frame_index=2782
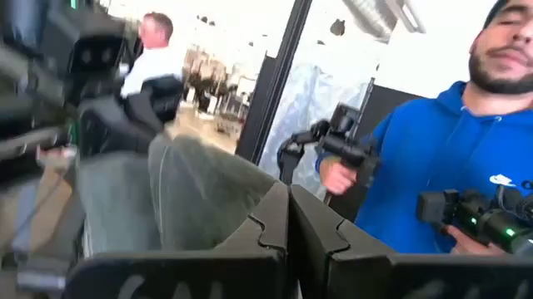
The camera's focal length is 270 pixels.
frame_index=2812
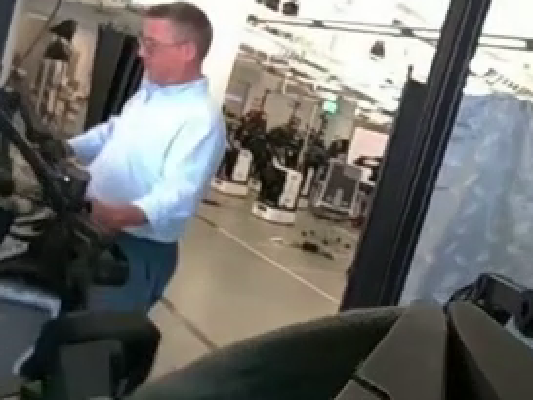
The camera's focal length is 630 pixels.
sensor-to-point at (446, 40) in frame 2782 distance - 10 ft
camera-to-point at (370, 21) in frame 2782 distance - 11 ft
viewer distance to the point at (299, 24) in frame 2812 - 16 ft
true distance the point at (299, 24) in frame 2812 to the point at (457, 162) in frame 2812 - 9 ft
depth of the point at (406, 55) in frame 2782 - 10 ft
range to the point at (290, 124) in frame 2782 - 9 ft
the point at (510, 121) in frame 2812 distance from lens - 8 ft
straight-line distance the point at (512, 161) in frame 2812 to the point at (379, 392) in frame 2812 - 8 ft
